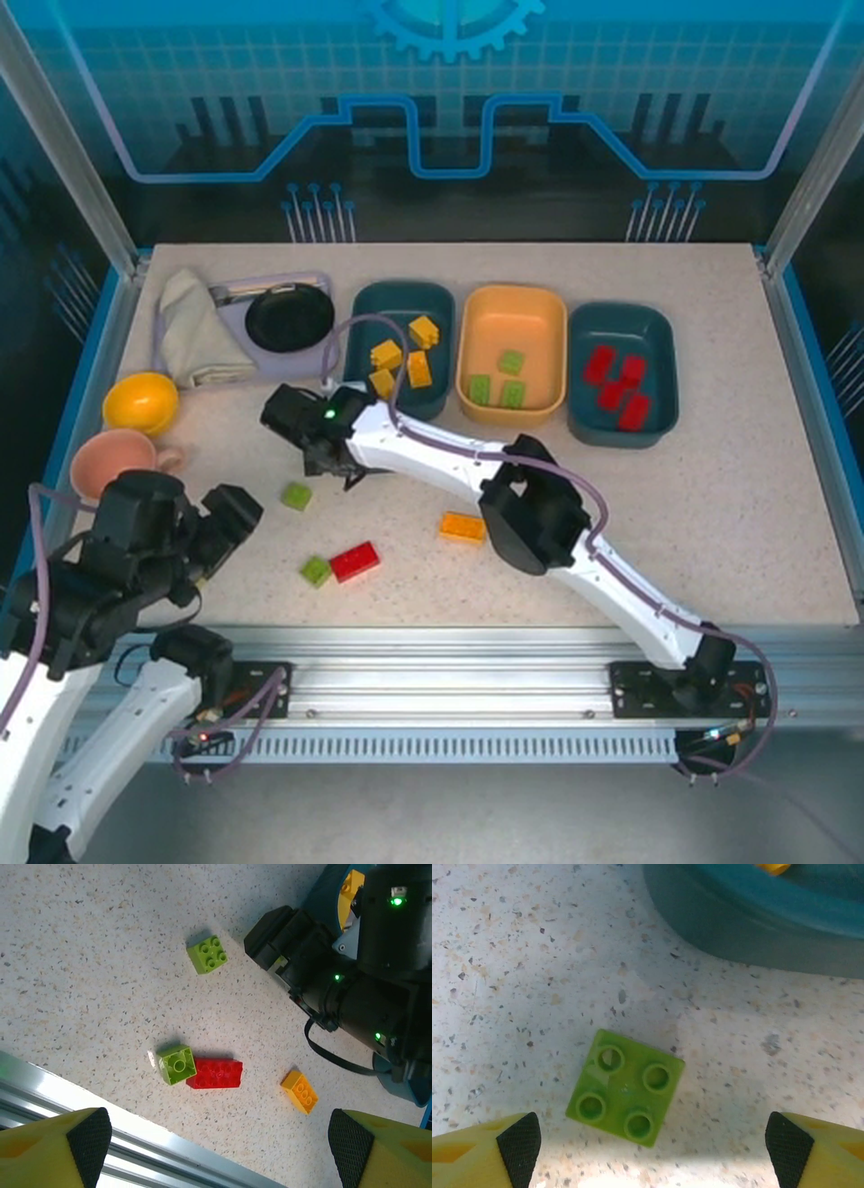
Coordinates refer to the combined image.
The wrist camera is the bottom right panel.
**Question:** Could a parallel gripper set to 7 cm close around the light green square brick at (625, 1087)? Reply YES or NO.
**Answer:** YES

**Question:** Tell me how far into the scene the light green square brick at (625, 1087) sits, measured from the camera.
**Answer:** 8.6 cm

